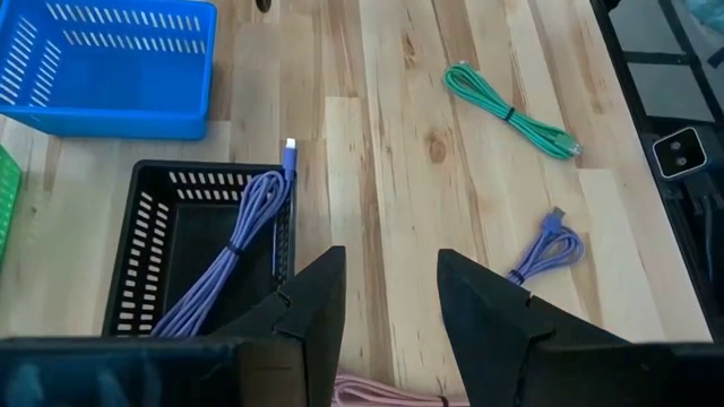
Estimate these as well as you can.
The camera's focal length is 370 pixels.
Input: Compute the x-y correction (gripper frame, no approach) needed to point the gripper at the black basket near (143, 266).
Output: 0.171 m to the left and 0.075 m down.
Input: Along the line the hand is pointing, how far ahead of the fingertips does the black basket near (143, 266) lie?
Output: 0.135 m.
